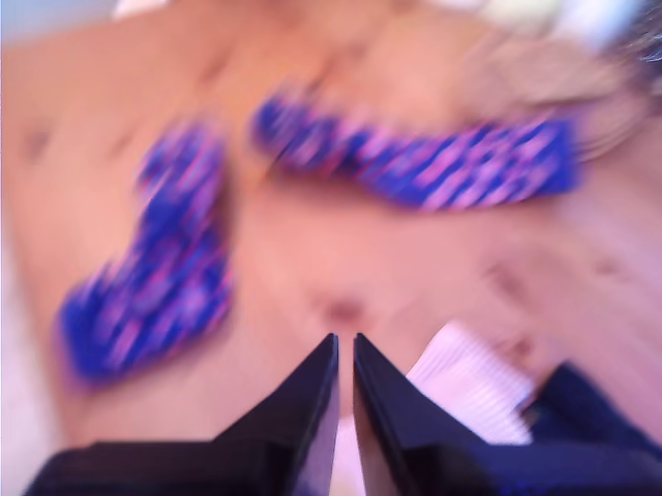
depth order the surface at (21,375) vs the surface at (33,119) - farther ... The surface at (33,119).
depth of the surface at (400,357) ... 33.6 centimeters.
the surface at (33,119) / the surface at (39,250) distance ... 17.9 centimeters.
